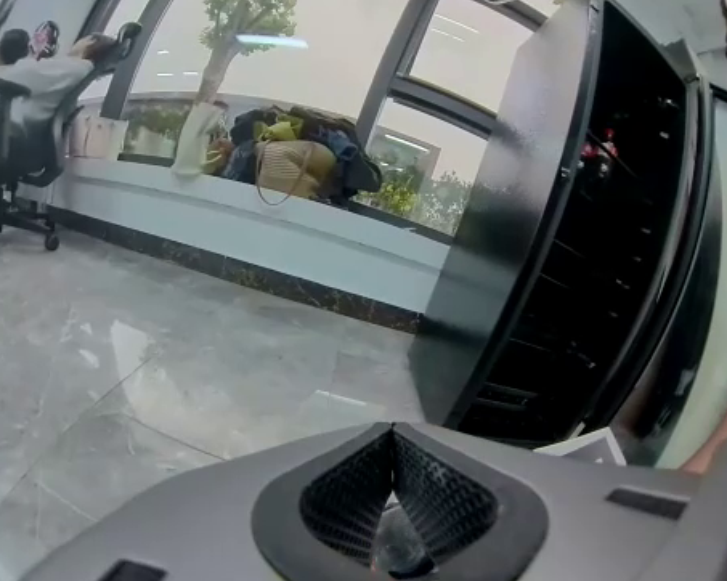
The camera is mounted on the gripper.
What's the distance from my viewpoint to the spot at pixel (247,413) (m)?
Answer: 0.407 m.
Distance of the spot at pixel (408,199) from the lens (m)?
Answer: 1.132 m.
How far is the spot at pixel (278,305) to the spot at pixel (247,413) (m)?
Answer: About 0.516 m apart.
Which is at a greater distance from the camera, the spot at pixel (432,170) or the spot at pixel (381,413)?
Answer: the spot at pixel (432,170)
